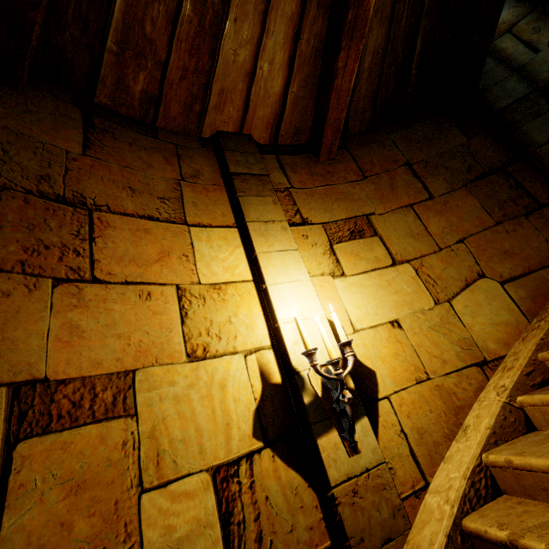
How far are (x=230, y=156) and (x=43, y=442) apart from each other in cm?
296

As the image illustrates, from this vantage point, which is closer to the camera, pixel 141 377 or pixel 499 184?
pixel 141 377

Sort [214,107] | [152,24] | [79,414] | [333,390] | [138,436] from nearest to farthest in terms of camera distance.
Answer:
[79,414] → [138,436] → [333,390] → [152,24] → [214,107]

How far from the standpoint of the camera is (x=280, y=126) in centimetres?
363

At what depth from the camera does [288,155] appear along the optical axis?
3.78 m

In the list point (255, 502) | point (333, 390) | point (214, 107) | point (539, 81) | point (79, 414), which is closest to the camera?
point (79, 414)

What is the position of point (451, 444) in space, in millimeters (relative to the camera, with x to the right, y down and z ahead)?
(1359, 1306, 2105)

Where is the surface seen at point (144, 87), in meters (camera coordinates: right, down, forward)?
(-1.33, -1.91, 2.81)

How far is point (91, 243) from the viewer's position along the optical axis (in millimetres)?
1977

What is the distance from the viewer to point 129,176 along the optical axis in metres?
2.54

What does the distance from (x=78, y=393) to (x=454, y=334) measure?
309 cm

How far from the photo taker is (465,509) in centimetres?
168

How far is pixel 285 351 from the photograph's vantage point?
86.0 inches

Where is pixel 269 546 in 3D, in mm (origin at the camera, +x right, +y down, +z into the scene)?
(-27, 1575, 1588)

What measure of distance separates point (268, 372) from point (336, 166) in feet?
9.63

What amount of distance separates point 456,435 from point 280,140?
3.79m

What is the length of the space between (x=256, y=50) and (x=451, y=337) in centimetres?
350

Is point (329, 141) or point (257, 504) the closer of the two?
point (257, 504)

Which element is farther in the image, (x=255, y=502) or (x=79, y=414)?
(x=255, y=502)

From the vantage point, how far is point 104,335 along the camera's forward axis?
171 cm

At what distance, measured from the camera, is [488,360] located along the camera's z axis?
2588mm

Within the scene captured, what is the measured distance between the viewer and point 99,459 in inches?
55.0

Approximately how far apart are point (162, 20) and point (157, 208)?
5.37 ft
